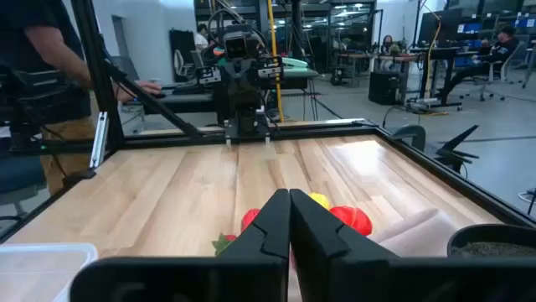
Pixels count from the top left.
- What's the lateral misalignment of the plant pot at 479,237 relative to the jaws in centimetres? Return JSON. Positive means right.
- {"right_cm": 17.9}
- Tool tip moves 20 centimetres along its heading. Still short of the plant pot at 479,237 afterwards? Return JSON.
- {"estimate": false}
